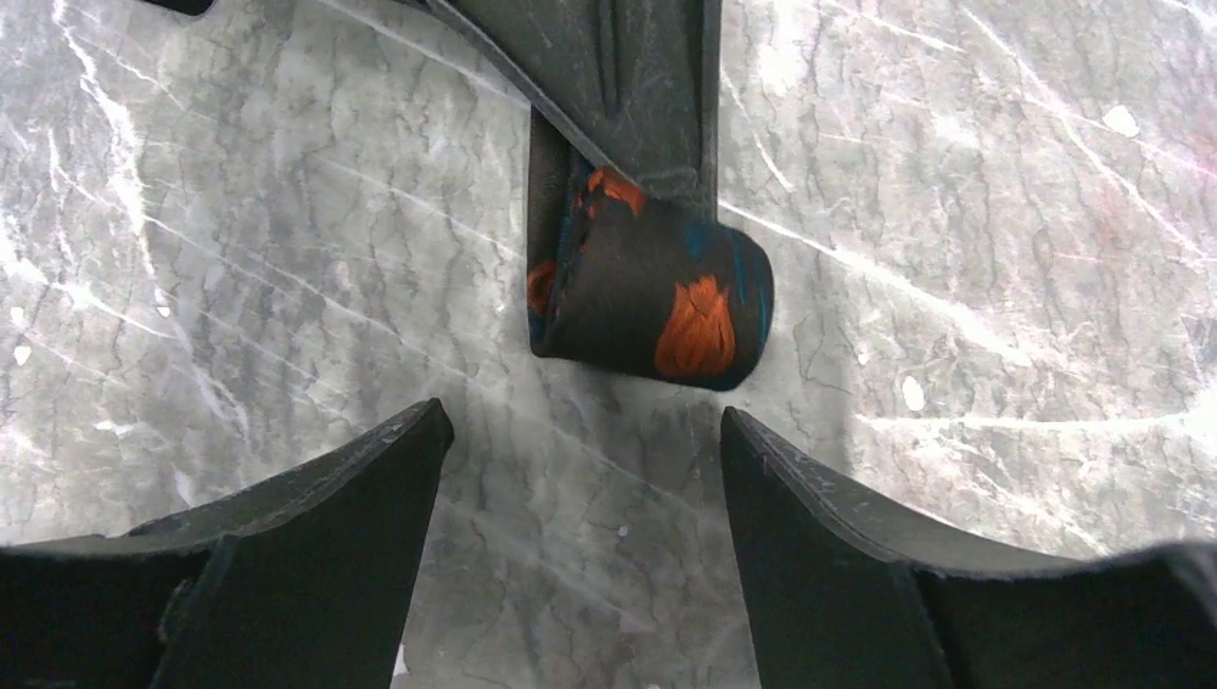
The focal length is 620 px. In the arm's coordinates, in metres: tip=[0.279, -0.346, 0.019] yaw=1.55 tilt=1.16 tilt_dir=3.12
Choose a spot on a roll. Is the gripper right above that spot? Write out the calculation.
Roll: pixel (653, 294)
Spot straight below the gripper: (582, 424)
Offset right in the image ~ 0.015 m
Offset up in the image ~ 0.020 m
Image right, in the arm's axes = (cos(yaw), sin(yaw)) = (cos(1.55), sin(1.55)) = (0.021, 1.000)
Image up, in the arm's axes = (-sin(yaw), cos(yaw)) = (-1.000, 0.021)
Move = offset right * image right + offset up * image up = 0.015 * (0.021, 1.000) + 0.020 * (-1.000, 0.021) = (-0.020, 0.015) m
Target = tip + move = (0.279, -0.346) + (-0.020, 0.015) = (0.259, -0.331) m
Length of the move = sqrt((-0.020)**2 + 0.015**2) = 0.025 m
Lined up (within 0.02 m)? 0.025 >= 0.02, so no
